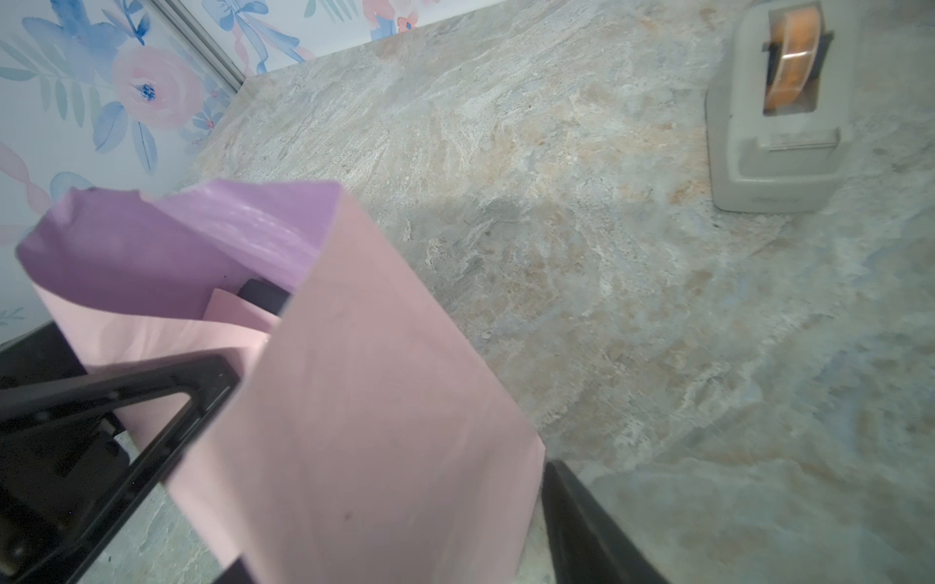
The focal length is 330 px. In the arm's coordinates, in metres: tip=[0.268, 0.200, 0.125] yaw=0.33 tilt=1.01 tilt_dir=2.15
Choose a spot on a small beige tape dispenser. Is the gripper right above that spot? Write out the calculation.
Small beige tape dispenser: pixel (777, 102)
Where the gripper would land: (515, 479)
Gap right in the picture ≈ 0.179 m
Gap up in the picture ≈ 0.178 m
Picture right, in the arm's axes = (cos(yaw), sin(yaw)) = (cos(0.33), sin(0.33)) = (0.946, 0.324)
Picture up, in the arm's axes = (-sin(yaw), cos(yaw)) = (-0.324, 0.946)
Move = gap right × picture right + gap up × picture up = 0.179 × (0.946, 0.324) + 0.178 × (-0.324, 0.946) = (0.112, 0.226) m
Target = tip + move = (0.268, 0.200) + (0.112, 0.226) = (0.380, 0.426) m
Distance to move = √(0.112² + 0.226²) = 0.252 m
Lined up (within 0.02 m)? 0.252 ≥ 0.02, so no
